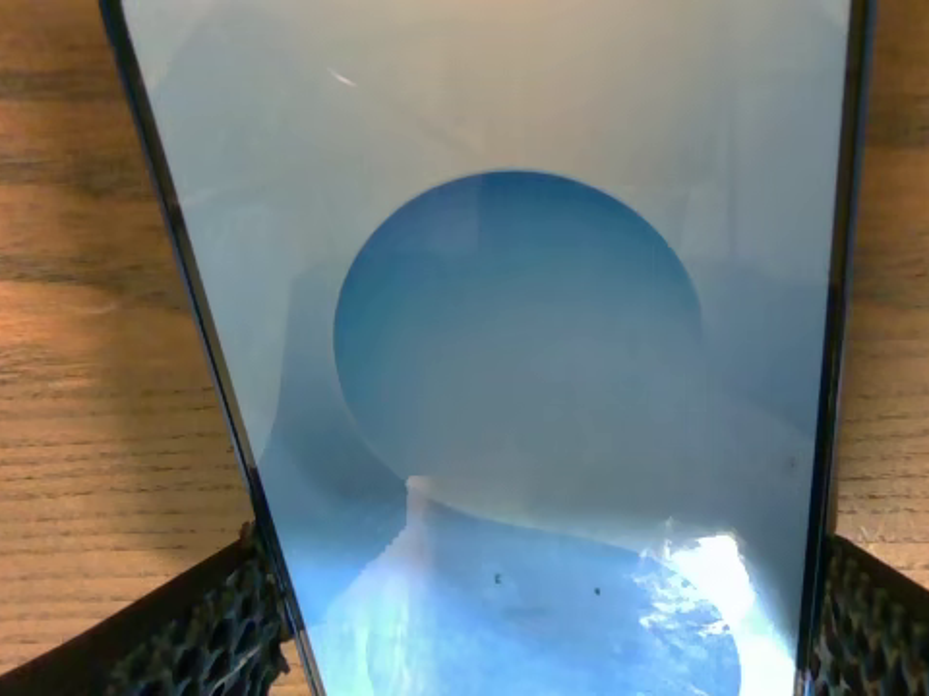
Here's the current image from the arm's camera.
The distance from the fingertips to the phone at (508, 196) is 2.2 inches.
